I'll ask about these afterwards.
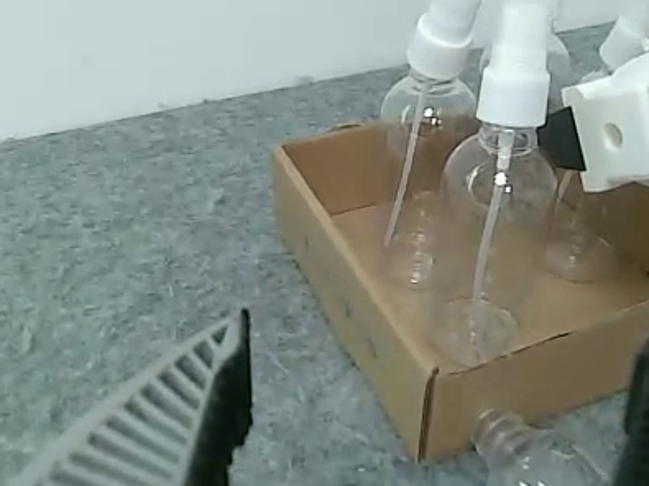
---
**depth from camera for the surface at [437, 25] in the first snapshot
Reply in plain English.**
Approximately 32.4 cm.

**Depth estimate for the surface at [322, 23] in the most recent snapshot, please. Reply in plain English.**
I'd say 50.6 cm.

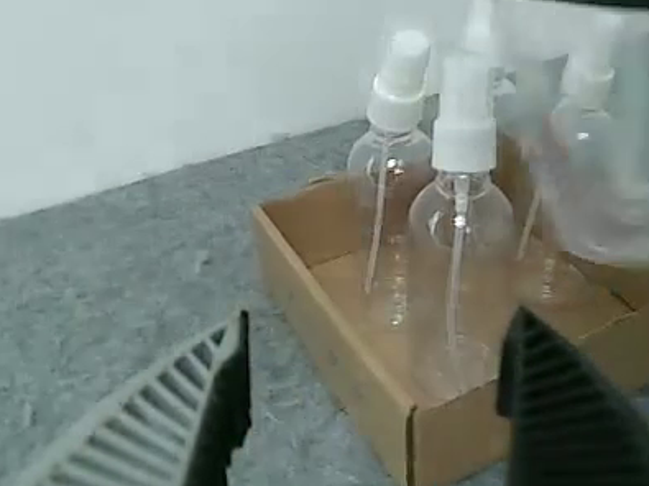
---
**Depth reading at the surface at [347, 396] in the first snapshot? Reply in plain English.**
33.6 cm from the camera.

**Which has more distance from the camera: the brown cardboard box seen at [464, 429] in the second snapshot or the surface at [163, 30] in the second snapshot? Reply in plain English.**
The surface at [163, 30] in the second snapshot.

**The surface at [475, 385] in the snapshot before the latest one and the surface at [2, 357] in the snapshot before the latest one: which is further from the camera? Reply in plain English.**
The surface at [2, 357] in the snapshot before the latest one is deeper.

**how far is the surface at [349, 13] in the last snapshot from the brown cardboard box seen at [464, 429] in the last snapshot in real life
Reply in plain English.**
That's roughly 36.4 cm.

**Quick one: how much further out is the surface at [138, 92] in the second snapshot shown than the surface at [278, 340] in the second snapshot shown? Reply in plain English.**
Just about 13.7 cm.

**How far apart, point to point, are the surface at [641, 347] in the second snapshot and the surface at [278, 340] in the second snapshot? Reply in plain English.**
roughly 17.5 cm

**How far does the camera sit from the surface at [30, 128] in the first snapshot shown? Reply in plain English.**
49.0 cm or so.

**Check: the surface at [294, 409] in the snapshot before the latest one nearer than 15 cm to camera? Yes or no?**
No.

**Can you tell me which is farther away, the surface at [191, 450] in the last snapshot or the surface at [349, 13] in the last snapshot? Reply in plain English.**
The surface at [349, 13] in the last snapshot is deeper.

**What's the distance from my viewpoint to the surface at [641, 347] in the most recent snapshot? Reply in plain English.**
33.9 cm or so.

